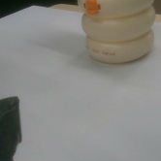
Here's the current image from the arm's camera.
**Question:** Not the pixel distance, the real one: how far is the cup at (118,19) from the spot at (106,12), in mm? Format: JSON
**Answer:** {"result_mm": 19}

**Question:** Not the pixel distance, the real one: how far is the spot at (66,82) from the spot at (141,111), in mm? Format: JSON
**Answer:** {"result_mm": 109}

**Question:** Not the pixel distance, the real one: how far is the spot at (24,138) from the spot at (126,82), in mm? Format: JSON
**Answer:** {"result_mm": 138}

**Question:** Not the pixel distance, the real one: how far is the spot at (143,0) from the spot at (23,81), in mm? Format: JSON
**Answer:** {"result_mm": 191}

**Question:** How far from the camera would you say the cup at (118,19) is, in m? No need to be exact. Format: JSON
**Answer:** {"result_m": 0.27}

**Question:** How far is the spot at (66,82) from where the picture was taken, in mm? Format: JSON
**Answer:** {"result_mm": 285}

